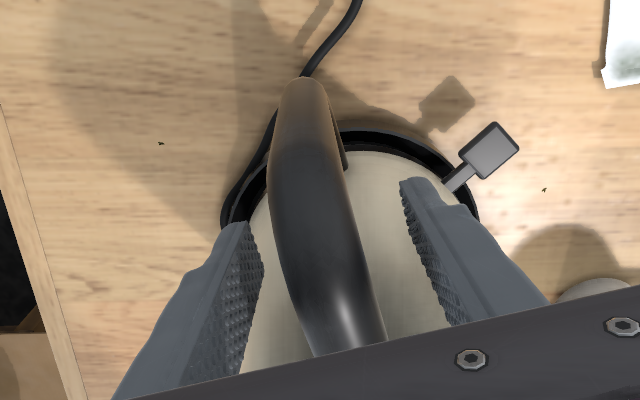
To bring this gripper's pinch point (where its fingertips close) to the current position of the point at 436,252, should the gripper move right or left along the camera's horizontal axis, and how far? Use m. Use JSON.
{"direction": "right", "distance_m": 0.026}

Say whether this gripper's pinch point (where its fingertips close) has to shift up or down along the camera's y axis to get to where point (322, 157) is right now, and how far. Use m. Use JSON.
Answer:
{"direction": "up", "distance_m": 0.023}

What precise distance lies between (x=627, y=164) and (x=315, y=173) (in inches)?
11.82

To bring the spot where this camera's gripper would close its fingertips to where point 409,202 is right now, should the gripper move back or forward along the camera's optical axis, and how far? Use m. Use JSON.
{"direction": "back", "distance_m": 0.029}

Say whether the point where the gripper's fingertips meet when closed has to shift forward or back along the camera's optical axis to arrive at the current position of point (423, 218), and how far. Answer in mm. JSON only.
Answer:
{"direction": "back", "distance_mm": 45}

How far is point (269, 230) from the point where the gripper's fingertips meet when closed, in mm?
75

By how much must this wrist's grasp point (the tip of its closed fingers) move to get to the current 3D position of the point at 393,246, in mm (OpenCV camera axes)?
(28, 9, 16)

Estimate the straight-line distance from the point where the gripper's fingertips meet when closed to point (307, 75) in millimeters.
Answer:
130

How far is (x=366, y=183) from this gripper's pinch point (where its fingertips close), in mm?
71

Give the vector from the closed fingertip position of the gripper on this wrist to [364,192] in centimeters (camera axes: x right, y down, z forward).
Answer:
(2.0, -1.5, 5.6)

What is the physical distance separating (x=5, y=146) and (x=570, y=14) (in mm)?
381

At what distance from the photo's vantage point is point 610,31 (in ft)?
0.943

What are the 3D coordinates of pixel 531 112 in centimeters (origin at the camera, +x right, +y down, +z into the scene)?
(14.3, -5.9, 31.3)

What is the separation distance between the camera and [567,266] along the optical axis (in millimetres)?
365

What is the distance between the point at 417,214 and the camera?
0.144m

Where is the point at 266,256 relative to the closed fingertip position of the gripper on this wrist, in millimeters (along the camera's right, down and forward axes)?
(-31, 18, 50)

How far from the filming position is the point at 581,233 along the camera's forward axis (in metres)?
0.353

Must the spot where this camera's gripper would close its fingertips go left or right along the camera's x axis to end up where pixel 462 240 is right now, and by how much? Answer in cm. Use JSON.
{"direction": "right", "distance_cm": 3.3}

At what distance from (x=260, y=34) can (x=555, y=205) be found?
0.799ft

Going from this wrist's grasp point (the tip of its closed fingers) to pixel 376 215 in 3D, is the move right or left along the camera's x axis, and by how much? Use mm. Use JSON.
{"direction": "right", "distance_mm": 23}
